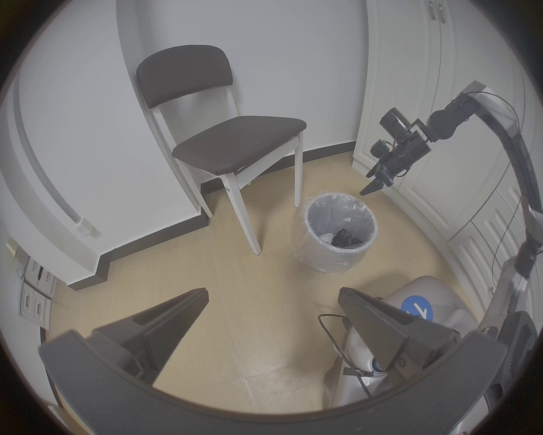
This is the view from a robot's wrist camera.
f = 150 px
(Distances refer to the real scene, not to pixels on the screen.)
- point (328, 230) / point (168, 305) distance: 586 mm
- point (249, 267) range from camera: 595 mm
- point (236, 223) distance from viewpoint: 754 mm
- more distant: point (328, 230) or point (279, 172): Point (279, 172)
- distance camera to point (168, 305): 60 mm
- d(point (249, 267), point (340, 259)): 370 mm
